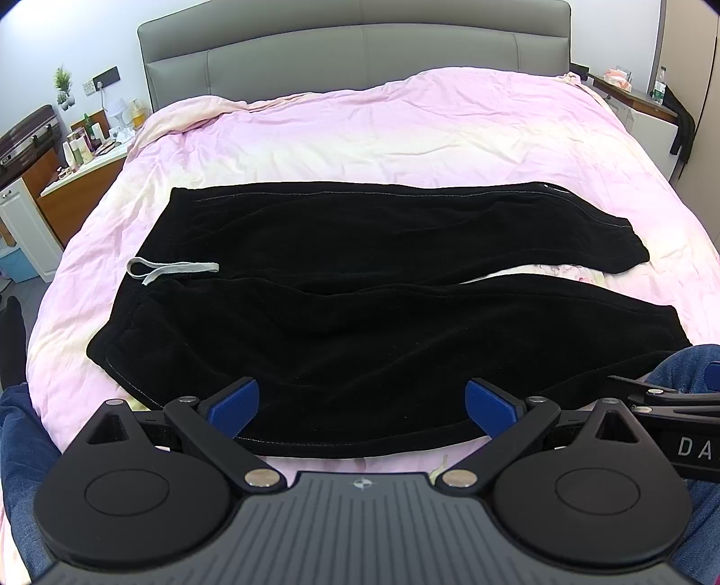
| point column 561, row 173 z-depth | 71.3 cm. |
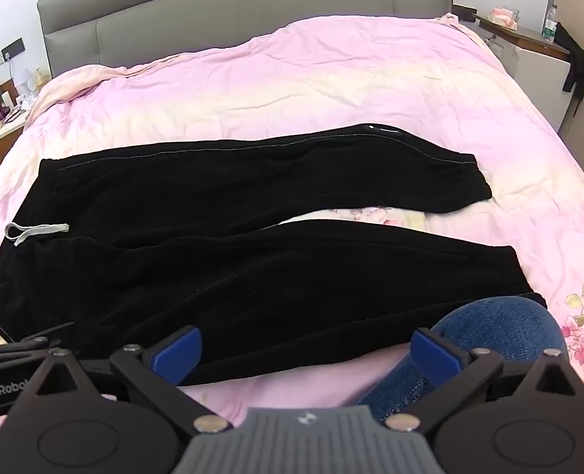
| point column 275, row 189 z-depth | 52.0 cm. |
